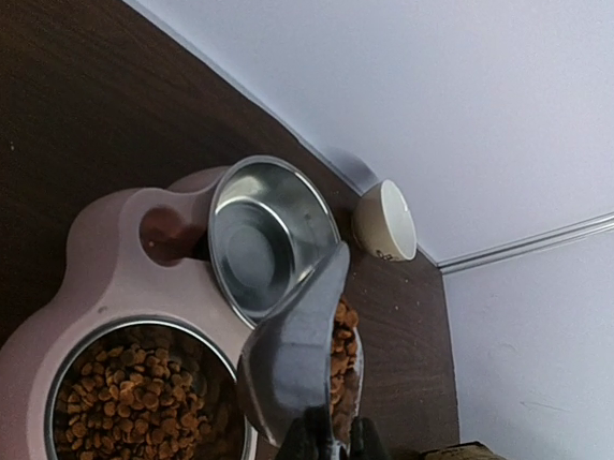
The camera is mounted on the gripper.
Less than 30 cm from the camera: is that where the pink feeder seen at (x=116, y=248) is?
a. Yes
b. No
a
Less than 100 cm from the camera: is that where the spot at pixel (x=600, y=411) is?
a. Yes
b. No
a
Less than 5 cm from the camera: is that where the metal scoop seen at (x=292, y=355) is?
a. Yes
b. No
b
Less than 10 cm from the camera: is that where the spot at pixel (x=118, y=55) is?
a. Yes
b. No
b
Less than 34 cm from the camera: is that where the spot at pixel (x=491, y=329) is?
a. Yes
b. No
b
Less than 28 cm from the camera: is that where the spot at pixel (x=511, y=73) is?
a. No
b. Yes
a
